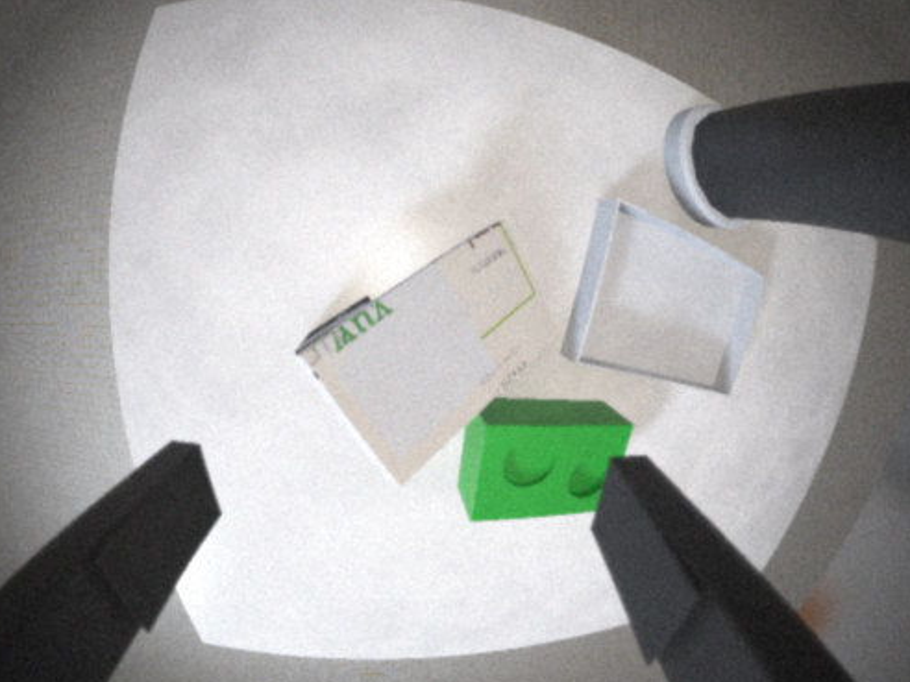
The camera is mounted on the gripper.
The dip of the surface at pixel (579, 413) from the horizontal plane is 90 deg.
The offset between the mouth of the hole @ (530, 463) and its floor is 0.4 centimetres.
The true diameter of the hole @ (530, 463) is 3.2 centimetres.
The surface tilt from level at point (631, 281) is 0 deg.
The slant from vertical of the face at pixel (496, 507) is 90 deg.
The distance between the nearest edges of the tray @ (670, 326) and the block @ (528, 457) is 2.5 centimetres.
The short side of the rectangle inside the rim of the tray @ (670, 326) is 9.4 centimetres.
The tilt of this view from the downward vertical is 18 deg.
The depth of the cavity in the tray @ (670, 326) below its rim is 2.0 centimetres.
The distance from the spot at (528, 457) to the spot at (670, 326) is 13.8 centimetres.
